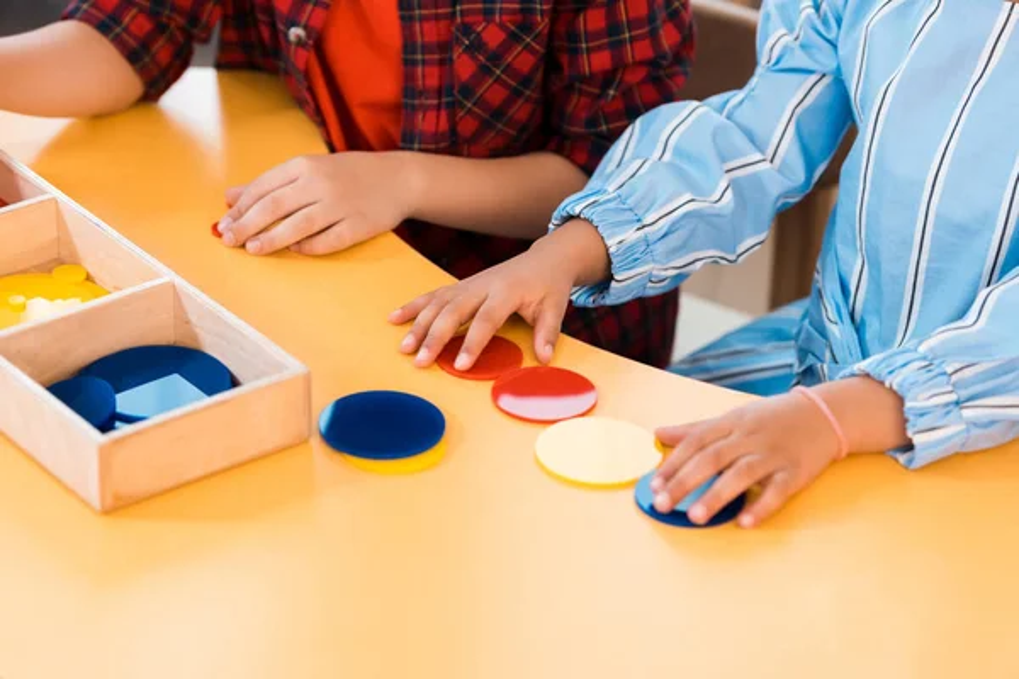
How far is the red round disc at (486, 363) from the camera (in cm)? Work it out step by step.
Endpoints: (436, 359), (522, 360)
Real size: about 5.2 cm
Size in the image = sqrt((522 - 436)^2 + (360 - 359)^2) = 86 px
Focal length: about 2460 px
Depth = focal length * real size / size in the image = 2460 * 5.2 / 86 = 148.7 cm
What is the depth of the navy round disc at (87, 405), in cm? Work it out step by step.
Endpoints: (55, 382), (113, 428)
Real size: about 4.1 cm
Size in the image = sqrt((113 - 55)^2 + (428 - 382)^2) = 74 px
Depth = focal length * real size / size in the image = 2460 * 4.1 / 74 = 136.3 cm
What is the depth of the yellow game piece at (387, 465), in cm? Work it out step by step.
Endpoints: (342, 458), (445, 444)
Real size: about 5.8 cm
Size in the image = sqrt((445 - 342)^2 + (458 - 444)^2) = 104 px
Depth = focal length * real size / size in the image = 2460 * 5.8 / 104 = 137.2 cm
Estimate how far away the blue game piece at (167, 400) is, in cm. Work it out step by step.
Endpoints: (116, 424), (206, 394)
Real size: about 5.4 cm
Size in the image = sqrt((206 - 116)^2 + (424 - 394)^2) = 95 px
Depth = focal length * real size / size in the image = 2460 * 5.4 / 95 = 139.8 cm
